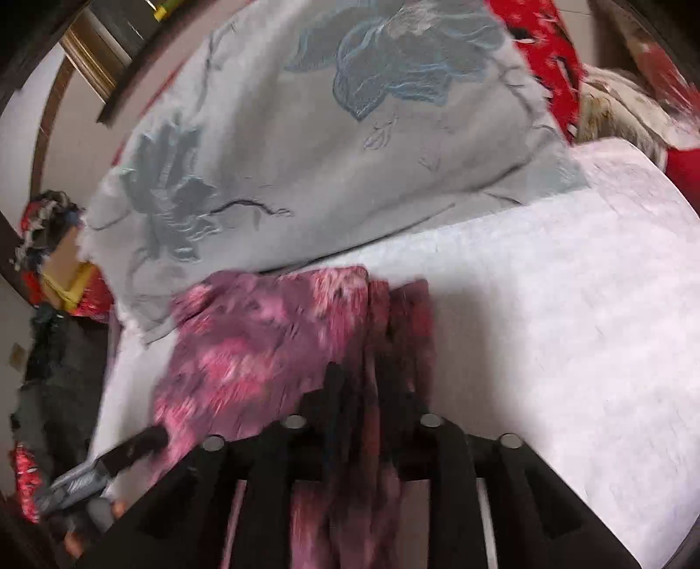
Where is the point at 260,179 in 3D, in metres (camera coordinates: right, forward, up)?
(-0.070, 0.178, 0.090)

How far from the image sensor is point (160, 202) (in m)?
0.205

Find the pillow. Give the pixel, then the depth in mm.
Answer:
[350, 153], 159 mm

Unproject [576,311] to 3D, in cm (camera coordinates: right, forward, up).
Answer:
(12.3, 11.1, -0.6)

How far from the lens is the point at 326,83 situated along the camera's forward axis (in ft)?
0.426

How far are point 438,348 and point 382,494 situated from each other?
87mm

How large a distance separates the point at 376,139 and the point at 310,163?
0.158 feet

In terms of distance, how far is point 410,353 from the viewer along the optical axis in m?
0.136

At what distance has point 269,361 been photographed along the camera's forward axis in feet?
0.482

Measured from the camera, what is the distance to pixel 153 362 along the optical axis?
1.087 ft

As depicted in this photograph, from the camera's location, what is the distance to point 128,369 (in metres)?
0.395

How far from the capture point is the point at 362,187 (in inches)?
6.87

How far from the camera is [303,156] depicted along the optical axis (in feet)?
0.536

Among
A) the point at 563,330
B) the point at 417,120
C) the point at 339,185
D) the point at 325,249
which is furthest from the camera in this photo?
the point at 325,249

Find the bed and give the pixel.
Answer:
(568, 328)

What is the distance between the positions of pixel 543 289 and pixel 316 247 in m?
0.167

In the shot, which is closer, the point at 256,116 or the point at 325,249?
the point at 256,116

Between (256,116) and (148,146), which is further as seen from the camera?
(148,146)

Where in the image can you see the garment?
(263, 350)

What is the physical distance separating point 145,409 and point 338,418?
1.220 ft
